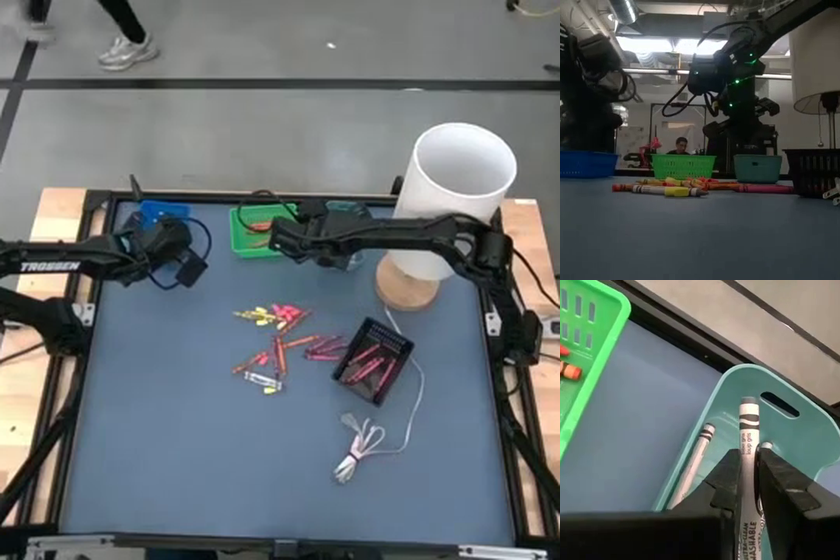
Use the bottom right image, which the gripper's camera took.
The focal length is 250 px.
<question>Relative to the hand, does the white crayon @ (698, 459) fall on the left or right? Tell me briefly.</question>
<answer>I'd say left.</answer>
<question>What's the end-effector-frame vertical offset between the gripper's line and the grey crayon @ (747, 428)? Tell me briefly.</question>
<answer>Should be 0.016m up.</answer>
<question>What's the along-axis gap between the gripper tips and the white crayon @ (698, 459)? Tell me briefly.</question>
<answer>0.016m ahead.</answer>
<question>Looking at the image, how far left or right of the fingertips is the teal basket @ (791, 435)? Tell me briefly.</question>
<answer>I'd say 0.039m to the right.</answer>
